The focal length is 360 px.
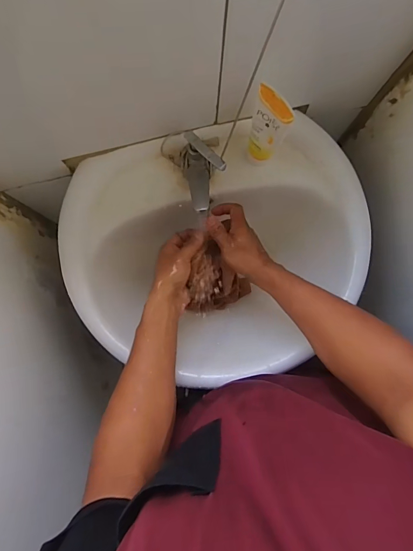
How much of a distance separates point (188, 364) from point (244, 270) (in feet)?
0.578

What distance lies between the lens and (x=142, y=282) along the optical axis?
0.564 m

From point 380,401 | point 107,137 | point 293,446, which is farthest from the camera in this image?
point 107,137

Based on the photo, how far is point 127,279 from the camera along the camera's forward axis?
55.9 centimetres

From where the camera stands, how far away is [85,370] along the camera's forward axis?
2.420 ft

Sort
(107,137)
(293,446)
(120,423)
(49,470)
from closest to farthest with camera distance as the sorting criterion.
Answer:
(293,446) < (120,423) < (49,470) < (107,137)

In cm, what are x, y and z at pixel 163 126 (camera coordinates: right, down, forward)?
(-6.7, -22.9, 55.0)

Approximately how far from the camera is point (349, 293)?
0.543 metres

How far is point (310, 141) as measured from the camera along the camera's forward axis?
0.553 m

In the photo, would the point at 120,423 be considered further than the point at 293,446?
Yes

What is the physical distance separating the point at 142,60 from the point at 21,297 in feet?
1.344

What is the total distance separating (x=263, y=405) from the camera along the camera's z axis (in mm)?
371

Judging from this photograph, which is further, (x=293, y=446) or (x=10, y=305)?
(x=10, y=305)

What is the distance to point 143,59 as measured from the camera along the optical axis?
1.627 feet

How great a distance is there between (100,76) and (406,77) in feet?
1.409

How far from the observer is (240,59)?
495 millimetres

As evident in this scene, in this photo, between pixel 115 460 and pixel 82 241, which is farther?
pixel 82 241

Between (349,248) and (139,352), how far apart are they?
350 mm

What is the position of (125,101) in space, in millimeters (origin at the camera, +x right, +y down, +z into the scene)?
(-118, -255, 522)

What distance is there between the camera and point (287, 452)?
11.60 inches

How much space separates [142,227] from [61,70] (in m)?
0.235

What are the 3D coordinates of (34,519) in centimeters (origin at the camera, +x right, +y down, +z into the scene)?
(-21.3, 30.2, 44.2)

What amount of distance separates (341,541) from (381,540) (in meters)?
0.021
